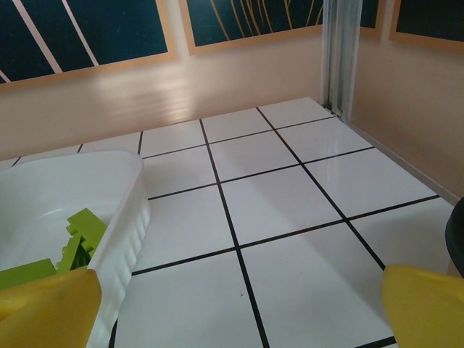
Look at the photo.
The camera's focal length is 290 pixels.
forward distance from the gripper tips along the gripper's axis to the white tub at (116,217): 9.4 cm
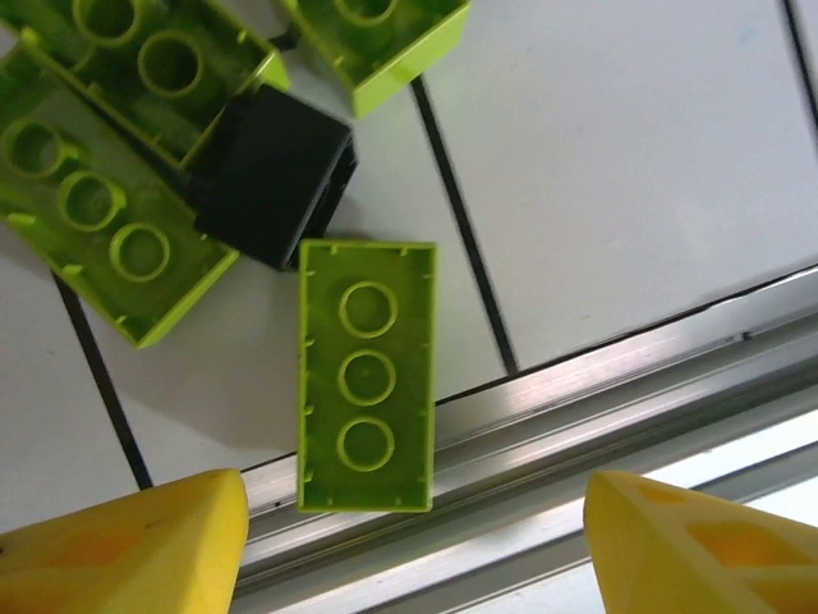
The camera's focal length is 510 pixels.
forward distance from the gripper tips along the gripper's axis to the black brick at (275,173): 2.9 cm
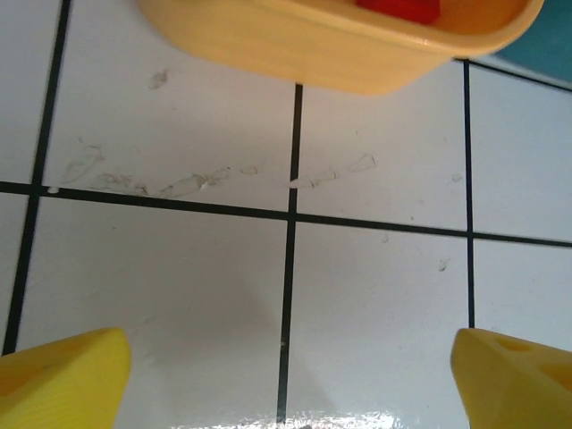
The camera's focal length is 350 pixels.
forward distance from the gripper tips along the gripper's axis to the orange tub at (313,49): 6.9 cm
